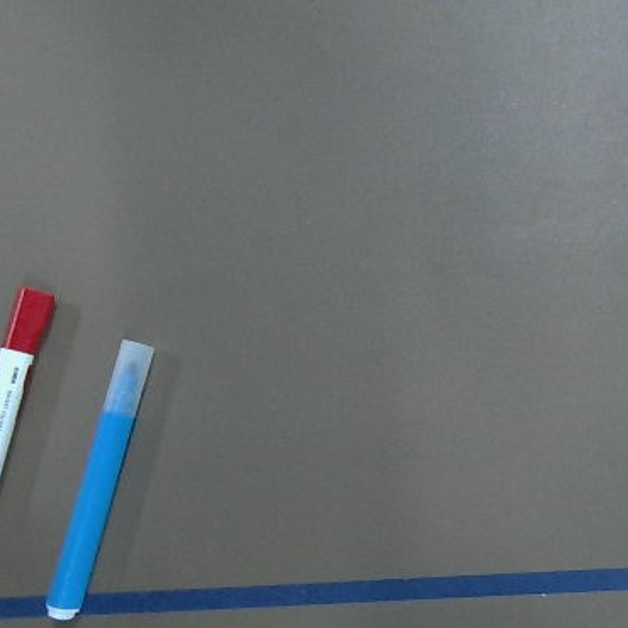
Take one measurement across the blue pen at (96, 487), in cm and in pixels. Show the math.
Actual size ≈ 13.2 cm
Endpoints: (59, 618), (139, 343)
Size in pixels = √((139 - 59)² + (618 - 343)²) = 286 px
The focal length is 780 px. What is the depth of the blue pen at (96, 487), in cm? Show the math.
Depth = focal length · actual size / size in pixels = 780 · 13.2 / 286 = 36.0 cm
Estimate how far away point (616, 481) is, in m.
0.36
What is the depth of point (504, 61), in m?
0.38
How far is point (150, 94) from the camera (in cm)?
39.4
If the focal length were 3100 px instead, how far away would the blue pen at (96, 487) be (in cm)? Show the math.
Depth = focal length · actual size / size in pixels = 3100 · 13.2 / 286 = 143.1 cm
